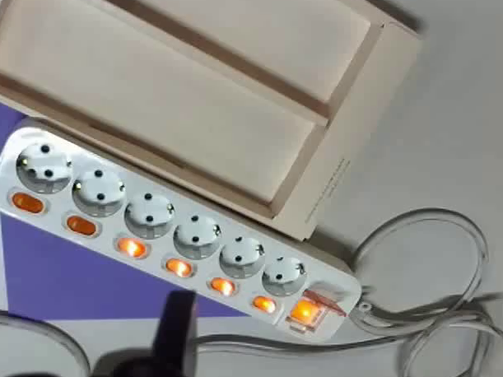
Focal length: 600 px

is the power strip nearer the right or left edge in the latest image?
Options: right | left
left

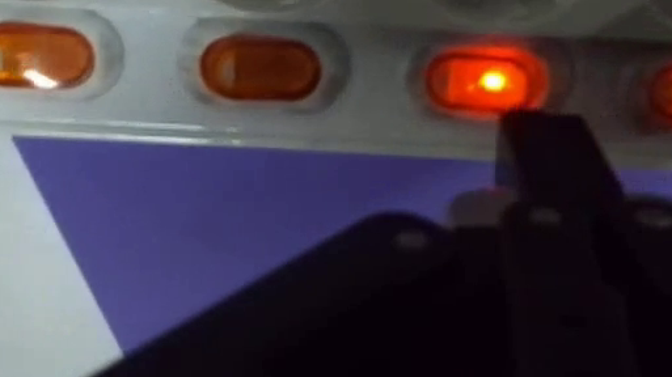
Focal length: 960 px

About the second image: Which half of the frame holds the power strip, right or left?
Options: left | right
right

